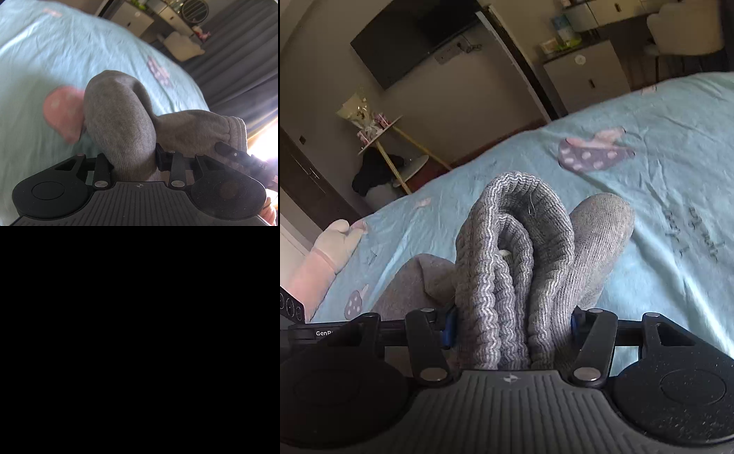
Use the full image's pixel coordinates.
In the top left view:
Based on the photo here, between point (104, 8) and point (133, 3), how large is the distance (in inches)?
12.61

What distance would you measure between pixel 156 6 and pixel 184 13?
552mm

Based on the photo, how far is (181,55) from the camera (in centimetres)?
132.1

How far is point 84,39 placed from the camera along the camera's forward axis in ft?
0.872

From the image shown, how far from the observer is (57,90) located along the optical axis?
178mm

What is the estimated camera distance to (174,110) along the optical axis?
1.295 feet

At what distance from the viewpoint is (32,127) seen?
130 millimetres

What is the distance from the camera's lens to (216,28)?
1297mm

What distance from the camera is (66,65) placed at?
20.8 cm

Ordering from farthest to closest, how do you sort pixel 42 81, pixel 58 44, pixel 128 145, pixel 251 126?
pixel 251 126
pixel 58 44
pixel 42 81
pixel 128 145

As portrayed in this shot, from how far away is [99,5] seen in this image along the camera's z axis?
1088 mm

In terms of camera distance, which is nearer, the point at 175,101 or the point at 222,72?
the point at 175,101

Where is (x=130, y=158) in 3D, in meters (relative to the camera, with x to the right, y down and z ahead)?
(-0.007, 0.033, 0.095)

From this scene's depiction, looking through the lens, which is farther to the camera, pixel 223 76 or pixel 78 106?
pixel 223 76

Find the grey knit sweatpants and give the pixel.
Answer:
(119, 118)

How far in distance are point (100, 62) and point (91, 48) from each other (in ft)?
0.160

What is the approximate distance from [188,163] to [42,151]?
0.168 metres

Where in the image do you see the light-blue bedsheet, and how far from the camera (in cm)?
(51, 52), 19.4 cm

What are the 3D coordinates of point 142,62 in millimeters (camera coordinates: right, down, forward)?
(11, -175, 407)
